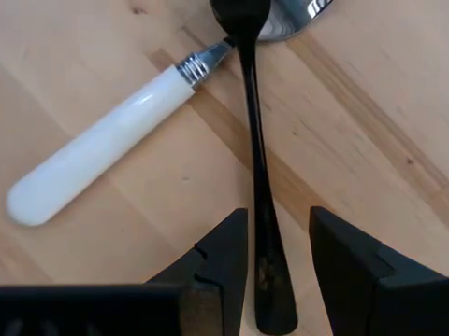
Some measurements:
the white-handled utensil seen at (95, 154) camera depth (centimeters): 12
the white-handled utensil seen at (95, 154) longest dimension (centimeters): 11
